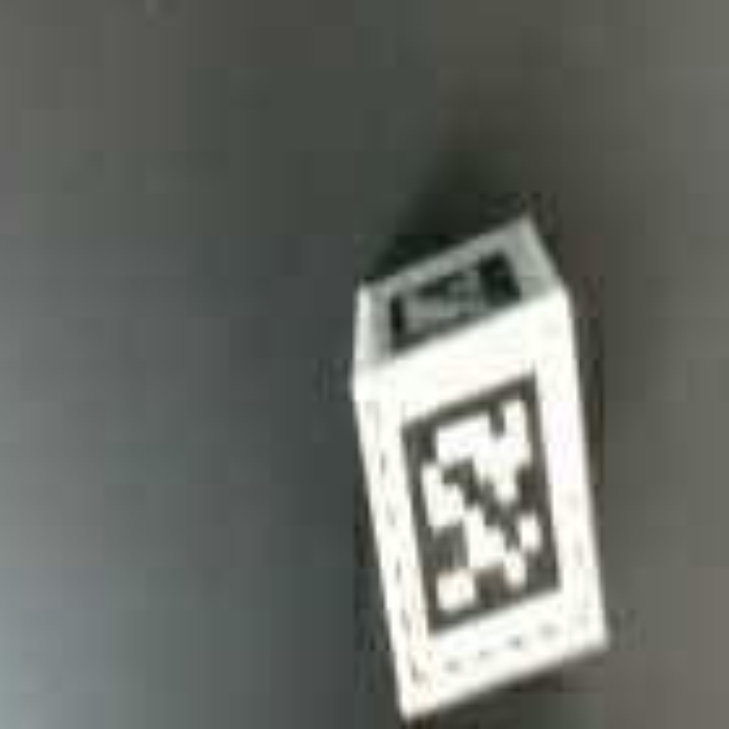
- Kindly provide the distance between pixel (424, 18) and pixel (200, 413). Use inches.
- 2.2 inches
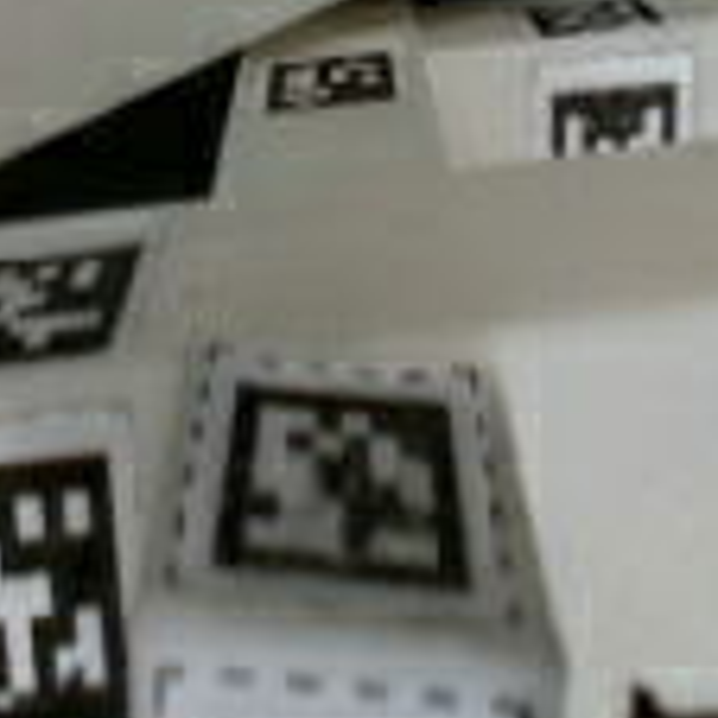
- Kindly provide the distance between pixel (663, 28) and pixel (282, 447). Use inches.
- 4.0 inches
